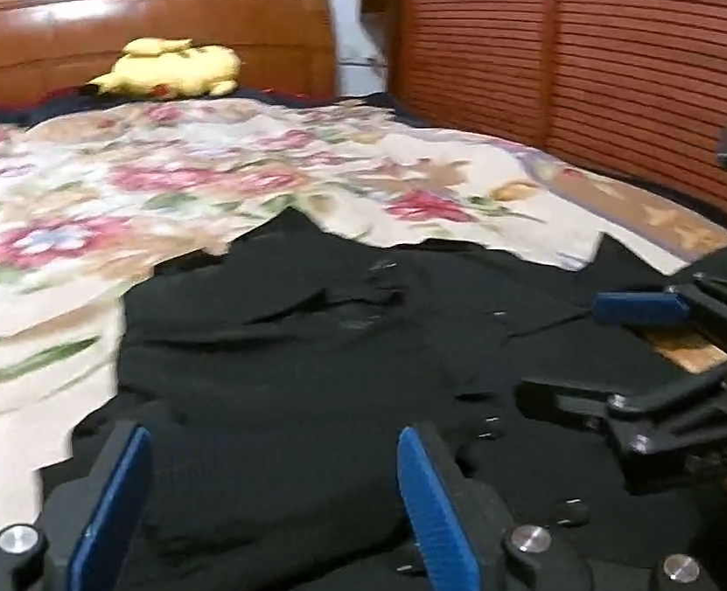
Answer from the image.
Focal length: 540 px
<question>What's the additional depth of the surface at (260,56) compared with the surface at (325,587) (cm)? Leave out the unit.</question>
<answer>157.8</answer>
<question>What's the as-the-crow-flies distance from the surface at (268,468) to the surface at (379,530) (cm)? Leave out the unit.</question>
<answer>7.0</answer>
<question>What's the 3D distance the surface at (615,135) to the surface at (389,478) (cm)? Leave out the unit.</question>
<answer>103.9</answer>
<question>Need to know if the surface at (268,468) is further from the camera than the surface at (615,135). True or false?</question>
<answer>false</answer>
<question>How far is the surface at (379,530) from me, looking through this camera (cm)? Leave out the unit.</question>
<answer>24.3</answer>
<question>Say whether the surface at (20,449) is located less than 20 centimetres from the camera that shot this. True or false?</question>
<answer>false</answer>
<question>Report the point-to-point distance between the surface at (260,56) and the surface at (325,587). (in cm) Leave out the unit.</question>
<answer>190.4</answer>
